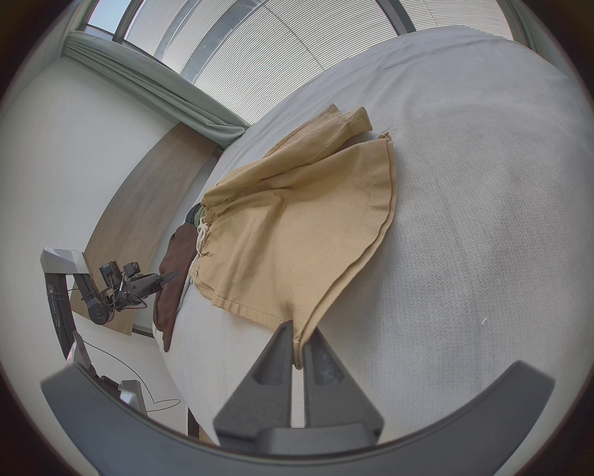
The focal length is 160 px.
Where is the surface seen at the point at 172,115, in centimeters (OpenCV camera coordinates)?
(-92.5, -91.5, 81.3)

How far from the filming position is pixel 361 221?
121 mm

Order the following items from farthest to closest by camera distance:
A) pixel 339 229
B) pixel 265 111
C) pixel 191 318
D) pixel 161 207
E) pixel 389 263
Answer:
1. pixel 265 111
2. pixel 161 207
3. pixel 191 318
4. pixel 339 229
5. pixel 389 263

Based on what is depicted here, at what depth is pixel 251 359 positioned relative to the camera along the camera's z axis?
149 mm

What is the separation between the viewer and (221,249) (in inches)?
11.49

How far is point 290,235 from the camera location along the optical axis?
0.520ft

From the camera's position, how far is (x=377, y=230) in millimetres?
110

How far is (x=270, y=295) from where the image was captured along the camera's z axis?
0.152m

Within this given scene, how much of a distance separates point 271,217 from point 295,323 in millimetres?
145

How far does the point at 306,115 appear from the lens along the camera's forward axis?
1.205ft

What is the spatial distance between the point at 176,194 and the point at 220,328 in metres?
1.052

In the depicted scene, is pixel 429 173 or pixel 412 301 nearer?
pixel 412 301

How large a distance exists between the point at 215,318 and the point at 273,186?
0.230 metres

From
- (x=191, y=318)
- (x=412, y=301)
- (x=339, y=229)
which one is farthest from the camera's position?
(x=191, y=318)

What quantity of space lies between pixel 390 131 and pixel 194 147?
139.4 centimetres

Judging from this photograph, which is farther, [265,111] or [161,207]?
[265,111]

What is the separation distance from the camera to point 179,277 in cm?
39.6

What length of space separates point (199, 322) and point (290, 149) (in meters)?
0.336

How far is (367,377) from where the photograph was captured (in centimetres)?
8.0

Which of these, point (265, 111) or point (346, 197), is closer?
point (346, 197)

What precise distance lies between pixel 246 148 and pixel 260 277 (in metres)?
0.636

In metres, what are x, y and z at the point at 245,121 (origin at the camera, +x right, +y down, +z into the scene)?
(-0.392, -0.901, 1.042)

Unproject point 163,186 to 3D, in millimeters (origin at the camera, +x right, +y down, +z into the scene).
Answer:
(-861, -337, 825)
